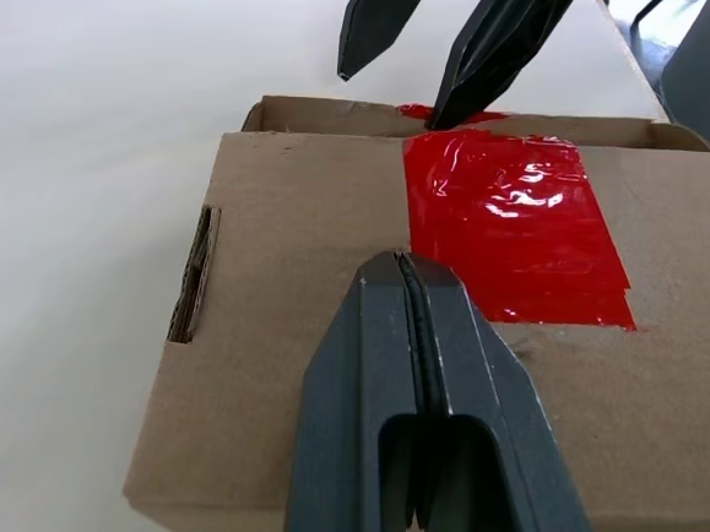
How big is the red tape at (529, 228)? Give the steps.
True size ≈ 4.7 cm
Edge pixels: (410, 221), (608, 233)
Size in pixels = √((608 - 410)² + (233 - 221)²) = 198 px
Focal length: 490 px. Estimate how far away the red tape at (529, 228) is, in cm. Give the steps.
Depth = focal length × true size / size in pixels = 490 × 4.7 / 198 = 11.6 cm
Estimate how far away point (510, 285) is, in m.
0.102
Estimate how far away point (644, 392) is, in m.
0.088
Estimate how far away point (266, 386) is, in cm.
8.6
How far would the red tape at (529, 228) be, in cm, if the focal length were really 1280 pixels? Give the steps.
Depth = focal length × true size / size in pixels = 1280 × 4.7 / 198 = 30.4 cm
